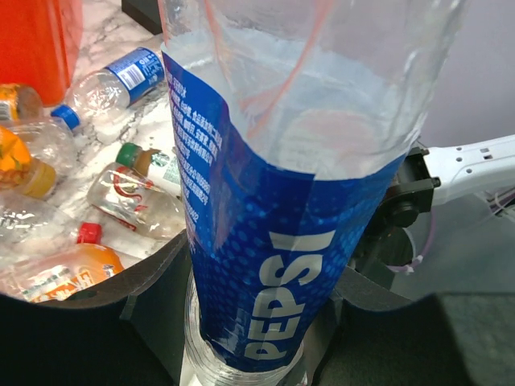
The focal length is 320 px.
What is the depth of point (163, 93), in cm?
51.3
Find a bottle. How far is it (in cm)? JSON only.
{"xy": [121, 192], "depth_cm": 34.7}
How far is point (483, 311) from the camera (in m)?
0.033
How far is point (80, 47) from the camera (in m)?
0.500
